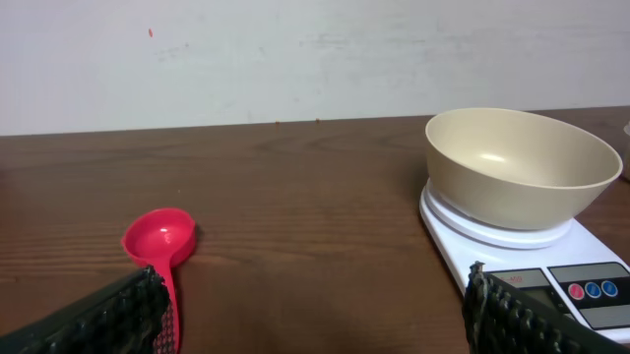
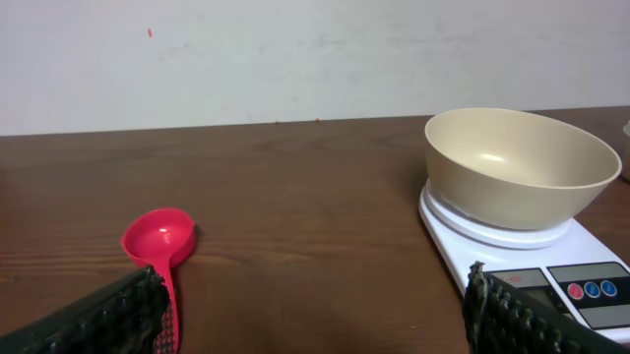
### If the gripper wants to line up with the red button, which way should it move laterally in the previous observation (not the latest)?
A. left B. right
B

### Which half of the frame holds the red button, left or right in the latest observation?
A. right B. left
A

